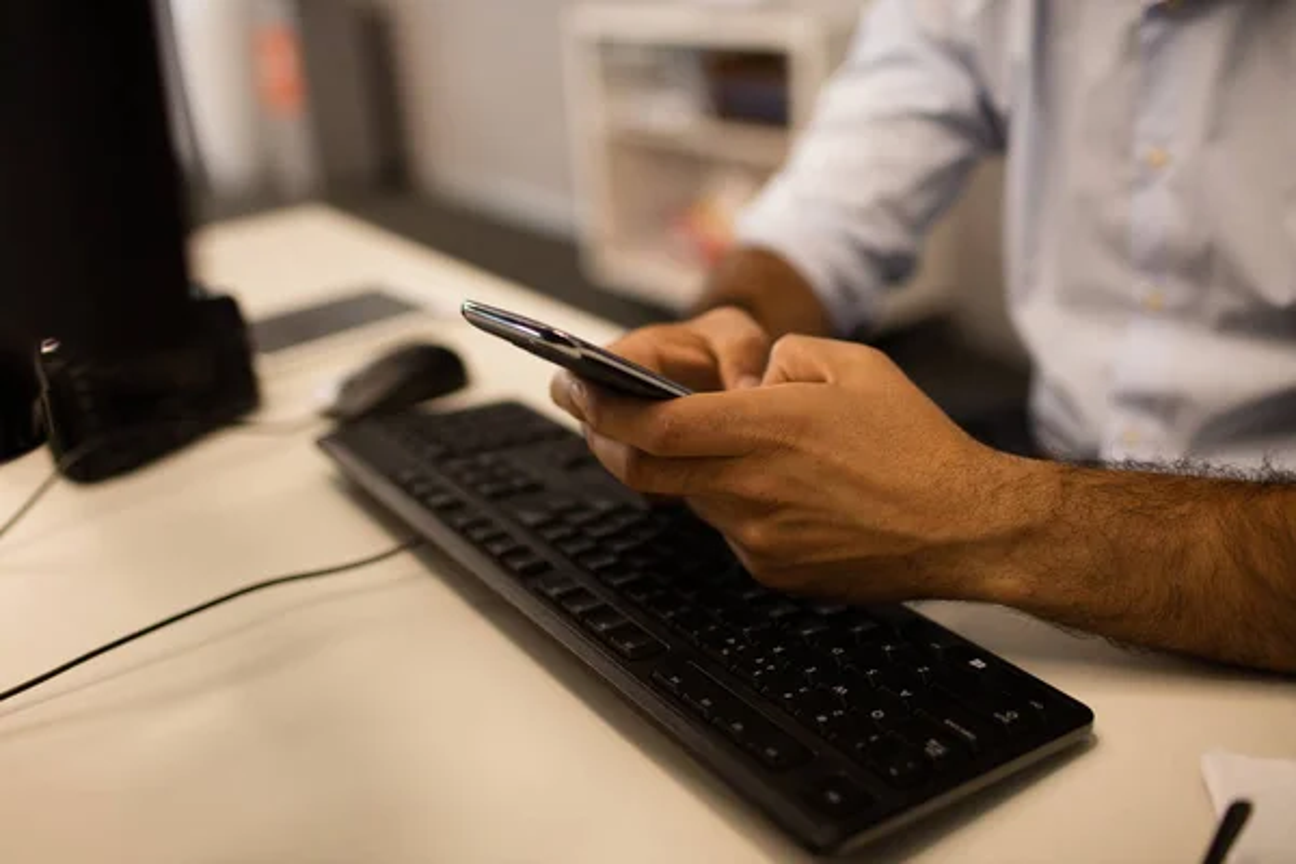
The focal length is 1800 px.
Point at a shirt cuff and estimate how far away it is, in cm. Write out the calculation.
Pixel: (815, 258)
Edges: (757, 201), (878, 318)
Size in the image = √((878 − 757)² + (318 − 201)²) = 168 px
Actual size ≈ 11.5 cm
Depth = focal length × actual size / size in the image = 1800 × 11.5 / 168 = 123.2 cm
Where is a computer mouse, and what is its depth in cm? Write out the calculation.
Pixel: (398, 381)
Edges: (325, 411), (463, 361)
Size in the image = √((463 − 325)² + (411 − 361)²) = 147 px
Actual size ≈ 8.7 cm
Depth = focal length × actual size / size in the image = 1800 × 8.7 / 147 = 106.5 cm
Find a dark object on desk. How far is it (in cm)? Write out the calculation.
Pixel: (711, 631)
Edges: (342, 430), (990, 780)
Size in the image = √((990 − 342)² + (780 − 430)²) = 736 px
Actual size ≈ 31.0 cm
Depth = focal length × actual size / size in the image = 1800 × 31.0 / 736 = 75.8 cm
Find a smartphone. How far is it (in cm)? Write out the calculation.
Pixel: (573, 353)
Edges: (463, 307), (690, 394)
Size in the image = √((690 − 463)² + (394 − 307)²) = 243 px
Actual size ≈ 10.5 cm
Depth = focal length × actual size / size in the image = 1800 × 10.5 / 243 = 77.8 cm
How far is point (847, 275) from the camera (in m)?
1.233
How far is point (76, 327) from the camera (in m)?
0.631
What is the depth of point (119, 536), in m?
0.920
